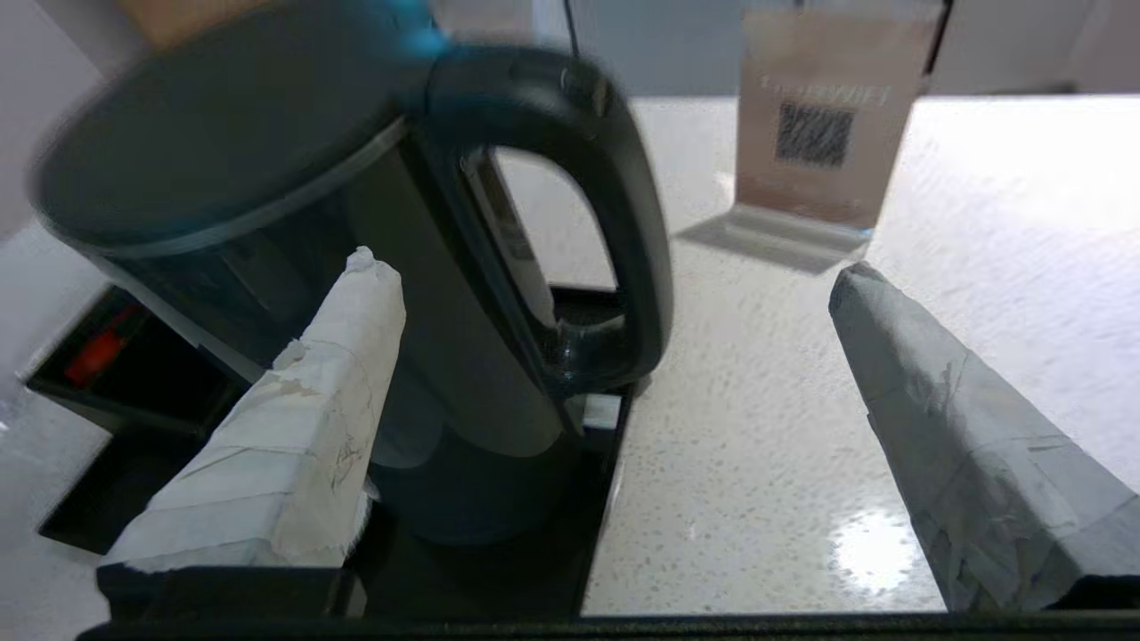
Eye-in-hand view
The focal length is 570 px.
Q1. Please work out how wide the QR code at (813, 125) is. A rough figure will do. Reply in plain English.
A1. The physical width of the QR code at (813, 125) comes out to 42 millimetres.

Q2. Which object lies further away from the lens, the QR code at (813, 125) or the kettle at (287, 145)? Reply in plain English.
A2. Of the QR code at (813, 125) and the kettle at (287, 145), the one farther from the camera is the QR code.

